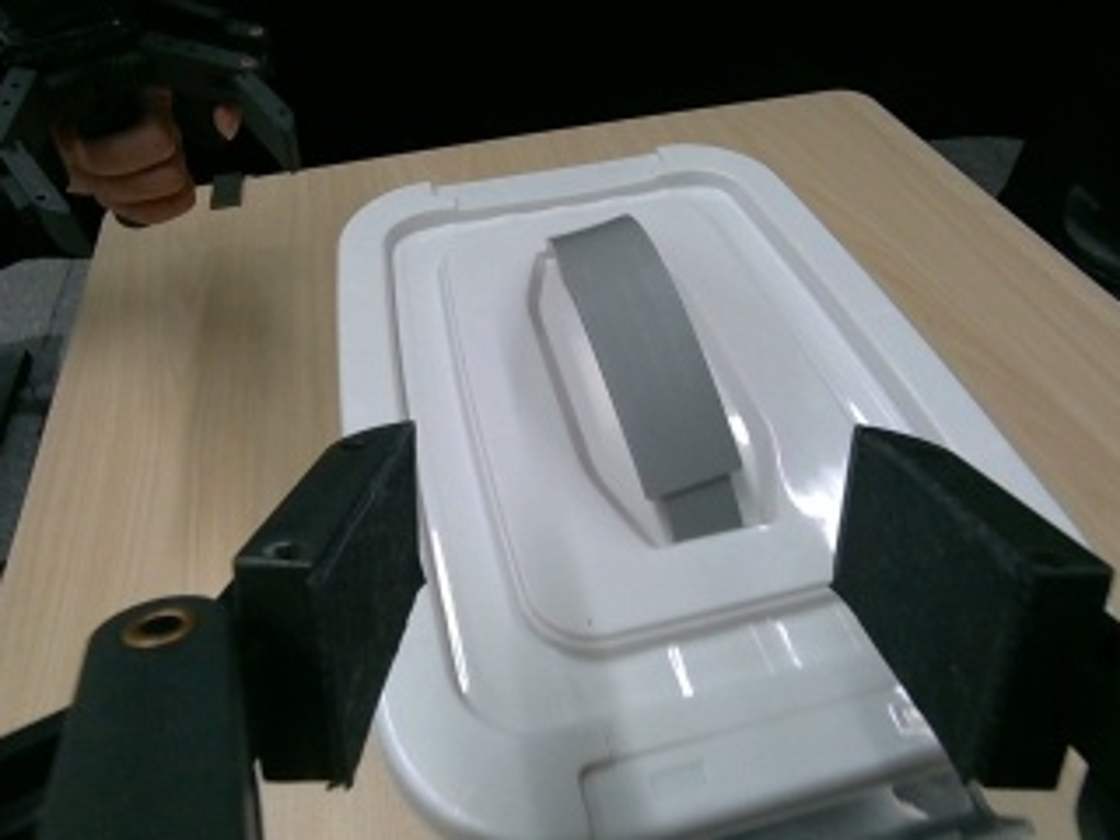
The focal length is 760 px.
* **the grey latch handle est. width (mm):** 23
* **object length the grey latch handle (mm):** 84
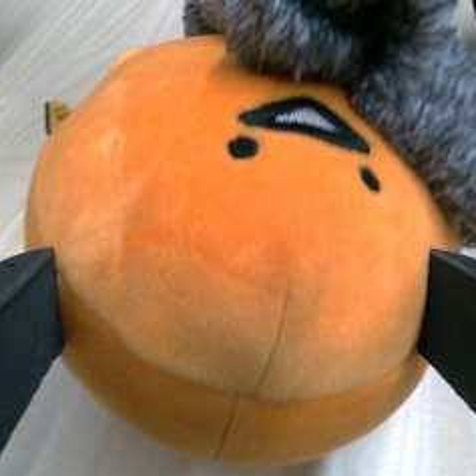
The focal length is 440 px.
* **the orange plush ball est. width (mm):** 90
